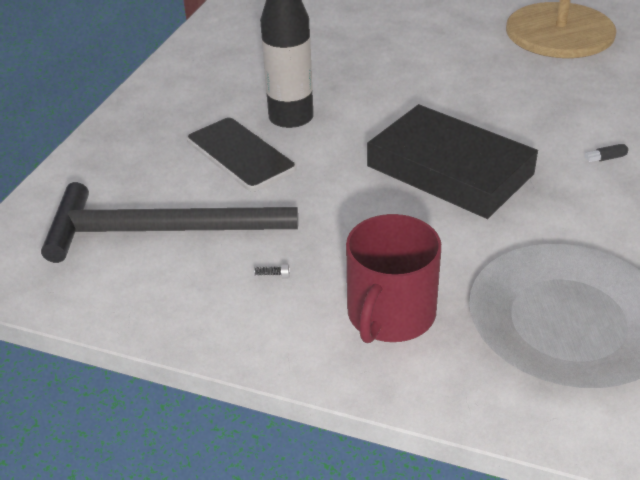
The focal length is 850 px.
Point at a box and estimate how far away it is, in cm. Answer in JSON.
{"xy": [452, 160], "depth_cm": 98.1}
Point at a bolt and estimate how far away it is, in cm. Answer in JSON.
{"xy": [273, 271], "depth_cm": 88.9}
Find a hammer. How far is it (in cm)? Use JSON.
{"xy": [152, 220], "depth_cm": 94.2}
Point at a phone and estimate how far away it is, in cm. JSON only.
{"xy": [241, 154], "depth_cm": 105.3}
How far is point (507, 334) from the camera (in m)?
0.81
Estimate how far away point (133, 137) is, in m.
1.10
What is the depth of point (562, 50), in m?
1.21
